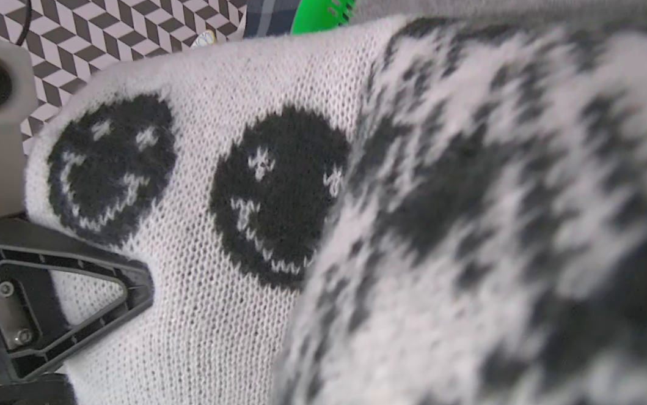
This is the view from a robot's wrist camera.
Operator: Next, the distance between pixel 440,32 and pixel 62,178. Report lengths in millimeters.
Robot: 157 millimeters or so.
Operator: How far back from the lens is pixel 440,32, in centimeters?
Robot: I'd say 11.7 centimeters.
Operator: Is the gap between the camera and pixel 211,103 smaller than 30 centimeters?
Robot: yes
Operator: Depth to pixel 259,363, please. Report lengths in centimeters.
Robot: Its depth is about 15.3 centimeters.
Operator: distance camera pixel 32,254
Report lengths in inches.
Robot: Its depth is about 6.4 inches.
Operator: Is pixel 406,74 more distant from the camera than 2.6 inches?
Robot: yes
